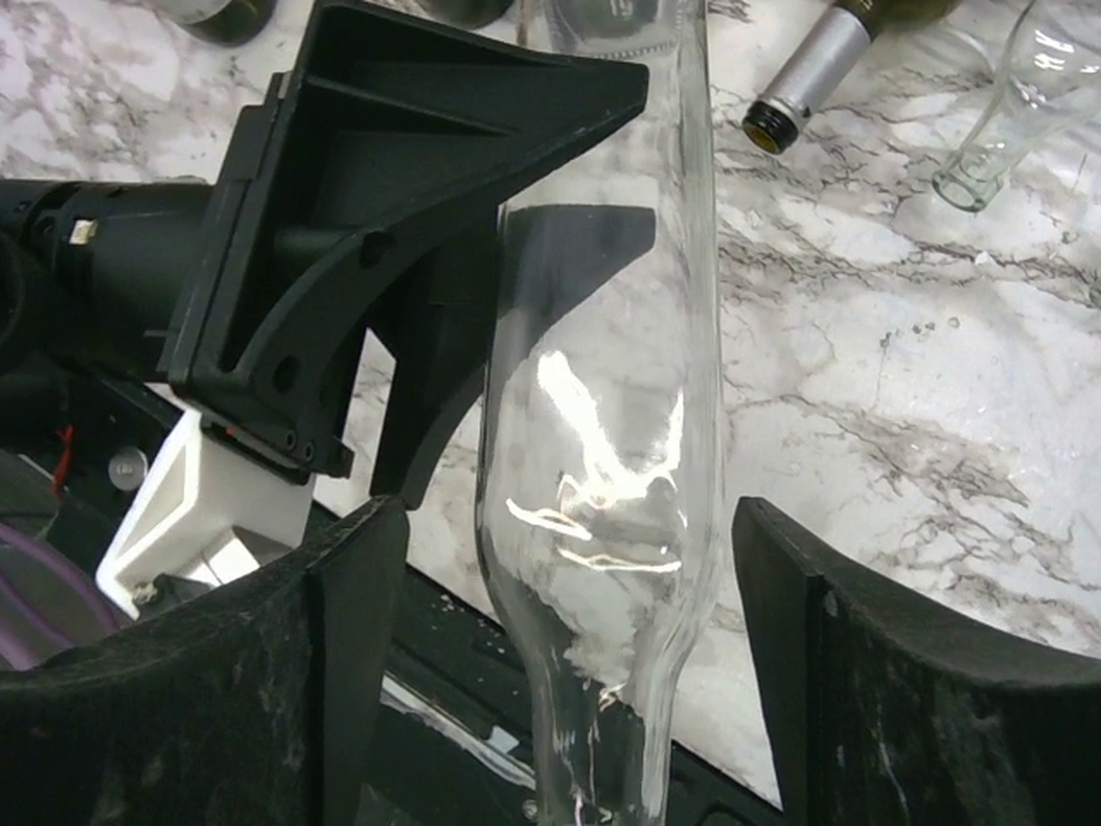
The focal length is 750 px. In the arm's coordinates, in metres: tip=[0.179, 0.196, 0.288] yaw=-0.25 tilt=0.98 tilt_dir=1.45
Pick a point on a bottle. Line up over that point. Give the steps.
Bottle: at (821, 69)
Where the gripper would land: (584, 511)
Gap right in the image ~ 0.073 m
Gap up in the image ~ 0.207 m
Image right, in the arm's axes = (cos(yaw), sin(yaw)) = (cos(-0.25), sin(-0.25)) = (0.969, -0.247)
Image up, in the arm's axes = (-sin(yaw), cos(yaw)) = (0.247, 0.969)
Move = gap right * image right + gap up * image up = 0.073 * (0.969, -0.247) + 0.207 * (0.247, 0.969) = (0.122, 0.183) m
Goal = tip + move = (0.179, 0.196) + (0.122, 0.183) = (0.301, 0.379) m
Length of the move = sqrt(0.122**2 + 0.183**2) = 0.220 m
Already lined up (within 0.02 m)? 0.220 >= 0.02, so no
